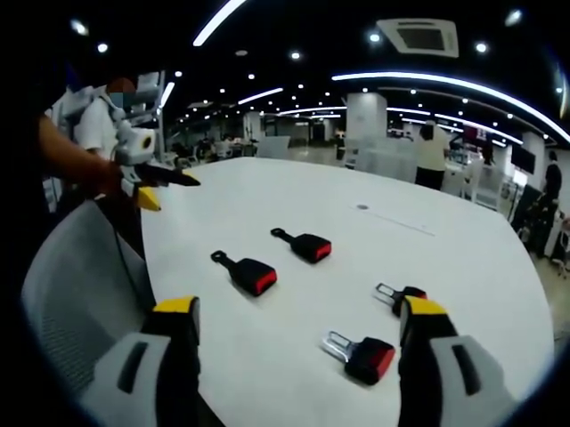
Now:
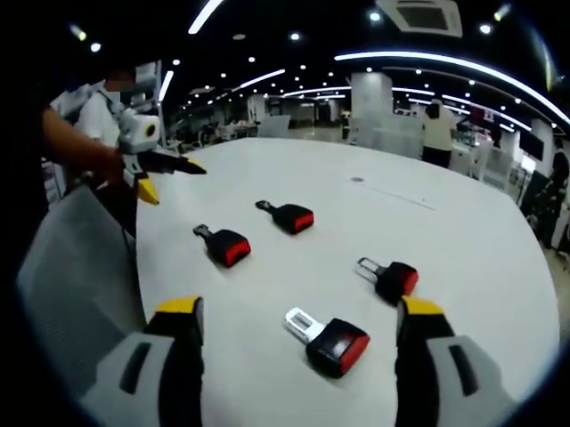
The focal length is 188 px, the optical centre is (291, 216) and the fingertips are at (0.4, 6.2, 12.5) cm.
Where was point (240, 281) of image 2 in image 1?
[270, 309]
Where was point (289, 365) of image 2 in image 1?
[330, 380]
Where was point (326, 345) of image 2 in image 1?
[362, 360]
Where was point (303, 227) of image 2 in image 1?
[322, 256]
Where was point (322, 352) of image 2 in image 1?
[360, 365]
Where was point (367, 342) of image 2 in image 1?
[393, 354]
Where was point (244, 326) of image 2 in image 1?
[283, 350]
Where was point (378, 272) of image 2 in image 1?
[395, 296]
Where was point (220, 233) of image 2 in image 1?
[244, 262]
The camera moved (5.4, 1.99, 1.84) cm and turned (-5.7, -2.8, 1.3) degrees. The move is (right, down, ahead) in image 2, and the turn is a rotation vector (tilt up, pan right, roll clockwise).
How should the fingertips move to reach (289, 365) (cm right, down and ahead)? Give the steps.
Same point in image 1: (330, 380)
Lens distortion: too large to triangulate
Depth by eye ≈ 13.9 cm
Right of the camera ≈ -0.2 cm
Down from the camera ≈ 14.3 cm
From the fingertips = (right, down, depth) - fingertips = (-0.2, 14.3, 13.9) - (0.4, 6.2, 12.5) = (-0.6, 8.1, 1.4) cm
Between the fingers? no
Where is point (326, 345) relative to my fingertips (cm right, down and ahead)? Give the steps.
Same point in image 1: (362, 360)
Lens distortion: too large to triangulate
Depth by eye ≈ 13.2 cm
Right of the camera ≈ 3.0 cm
Down from the camera ≈ 11.1 cm
From the fingertips = (right, down, depth) - fingertips = (3.0, 11.1, 13.2) - (0.4, 6.2, 12.5) = (2.6, 4.9, 0.7) cm
Between the fingers? no
